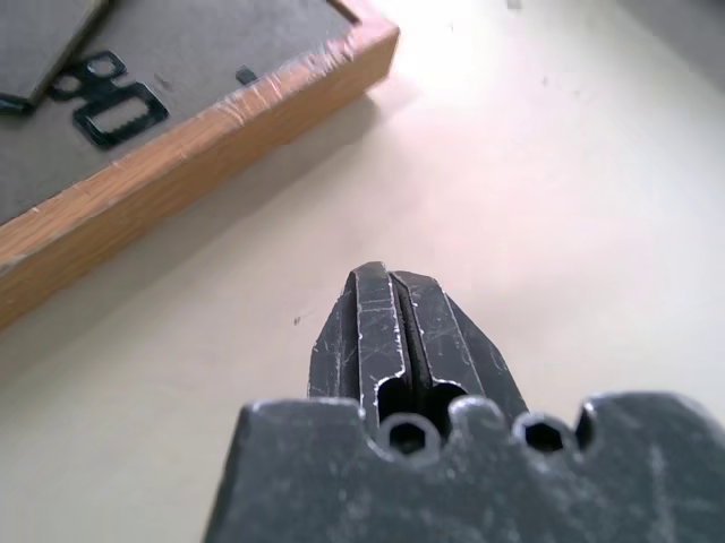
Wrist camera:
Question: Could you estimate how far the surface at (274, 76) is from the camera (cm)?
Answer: 14.7 cm

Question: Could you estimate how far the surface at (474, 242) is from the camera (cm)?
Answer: 15.8 cm

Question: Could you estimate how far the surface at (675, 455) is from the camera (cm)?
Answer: 4.7 cm

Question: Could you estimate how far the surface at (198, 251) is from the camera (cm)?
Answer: 14.5 cm

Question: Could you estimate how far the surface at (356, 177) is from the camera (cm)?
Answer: 16.4 cm

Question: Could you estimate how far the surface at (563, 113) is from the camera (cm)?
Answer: 18.9 cm

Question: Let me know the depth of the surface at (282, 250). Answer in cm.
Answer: 14.9 cm

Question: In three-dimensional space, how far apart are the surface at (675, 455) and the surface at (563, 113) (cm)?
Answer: 17.4 cm

